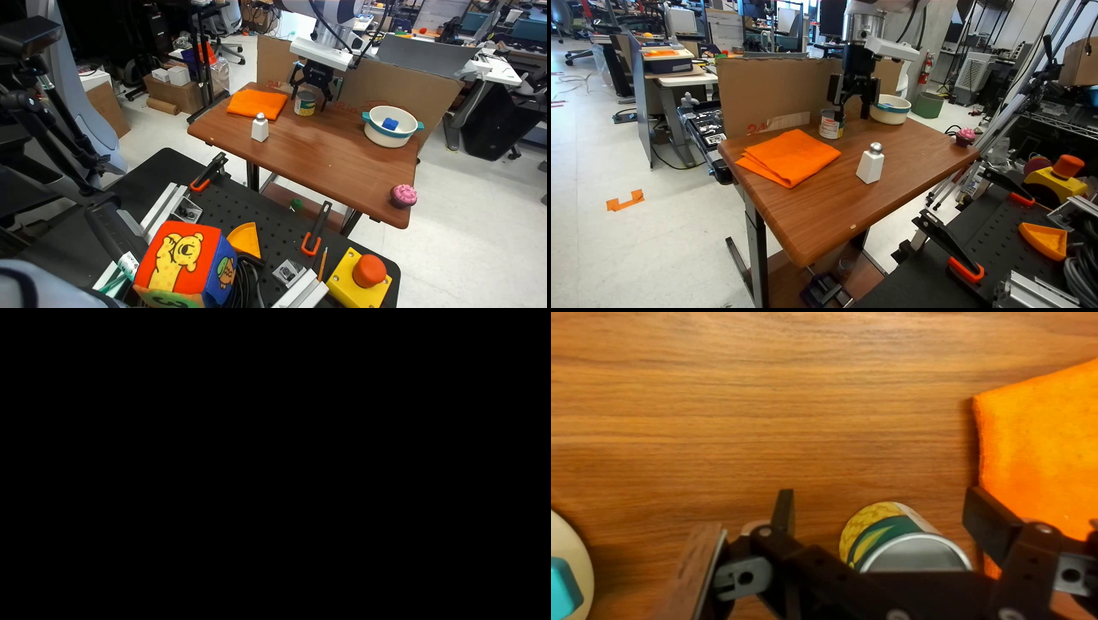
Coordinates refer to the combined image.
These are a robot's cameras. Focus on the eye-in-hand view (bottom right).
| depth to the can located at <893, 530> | 15.7 centimeters |
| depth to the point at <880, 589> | 7.7 centimeters |
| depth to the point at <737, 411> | 19.9 centimeters |
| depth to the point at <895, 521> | 16.9 centimeters |
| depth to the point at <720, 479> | 20.6 centimeters |
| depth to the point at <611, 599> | 21.5 centimeters |
